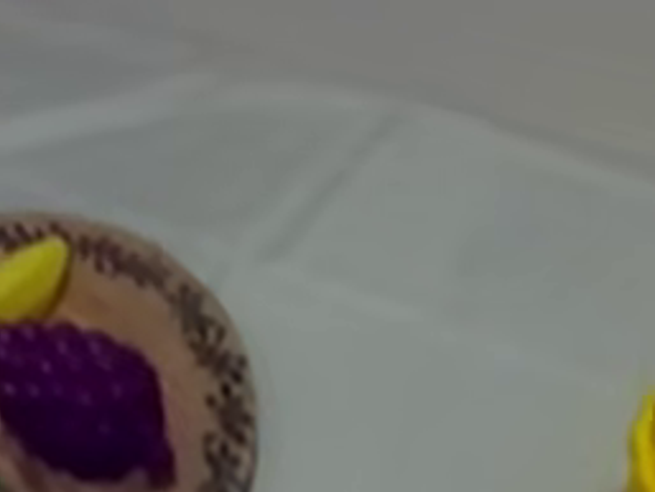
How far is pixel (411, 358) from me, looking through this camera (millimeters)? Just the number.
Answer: 508
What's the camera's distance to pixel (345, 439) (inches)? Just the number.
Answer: 18
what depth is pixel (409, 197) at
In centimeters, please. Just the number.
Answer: 61
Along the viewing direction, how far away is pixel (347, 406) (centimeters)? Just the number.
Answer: 48
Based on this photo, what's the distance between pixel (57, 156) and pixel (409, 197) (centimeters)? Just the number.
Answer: 23
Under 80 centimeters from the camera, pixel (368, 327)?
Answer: Yes.
